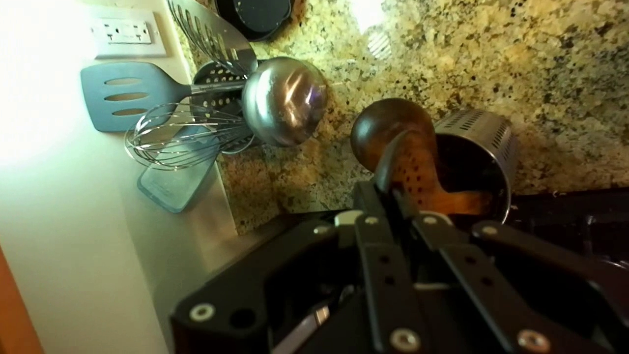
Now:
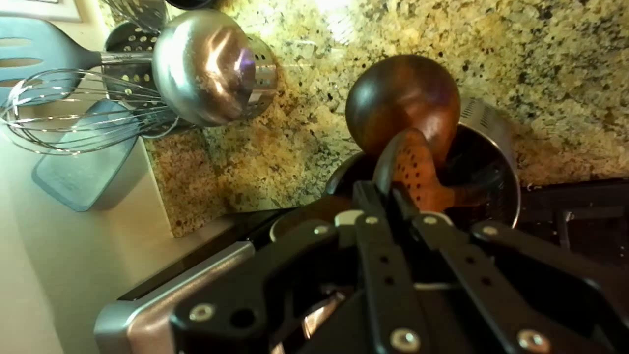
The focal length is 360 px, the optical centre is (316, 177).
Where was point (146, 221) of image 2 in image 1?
[217, 221]
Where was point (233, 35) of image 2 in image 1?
[303, 77]
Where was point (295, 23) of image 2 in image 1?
[343, 51]
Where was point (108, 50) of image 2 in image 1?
[195, 83]
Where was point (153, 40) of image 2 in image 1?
[230, 74]
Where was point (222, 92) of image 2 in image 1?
[296, 123]
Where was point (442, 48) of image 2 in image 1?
[475, 73]
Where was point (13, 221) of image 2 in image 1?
[125, 221]
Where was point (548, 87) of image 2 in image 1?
[571, 107]
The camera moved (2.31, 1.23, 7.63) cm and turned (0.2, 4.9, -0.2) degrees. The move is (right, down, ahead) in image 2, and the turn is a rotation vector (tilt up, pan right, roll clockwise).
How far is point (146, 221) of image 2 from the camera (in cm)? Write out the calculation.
Same point in image 1: (217, 221)
Lens distortion: small
With the camera's turn undone = (217, 221) rotated by (-0.2, -4.9, 0.2) degrees = (183, 223)
Disparity in x = 183 − 146 = 37 px
Pixels from centre = 183 − 316 = -133 px
Depth = (focal length × move right − pixels from centre × move ahead) / disparity = (360 × 2.31 − (-133) × 7.63) / 37 = (831.6 − (-1014.79)) / 37 = 1846.39 / 37 = 49.9 cm
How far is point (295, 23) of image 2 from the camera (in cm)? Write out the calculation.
Same point in image 1: (343, 51)
Lens distortion: small
With the camera's turn undone = (343, 51) rotated by (-0.2, -4.9, 0.2) degrees = (313, 53)
Disparity in y = 53 − 23 = 30 px
Pixels from centre = 53 − 177 = -124 px
Depth = (focal length × move down − pixels from centre × move ahead) / disparity = (360 × 1.23 − (-124) × 7.63) / 30 = (442.8 − (-946.12)) / 30 = 1388.92 / 30 = 46.3 cm
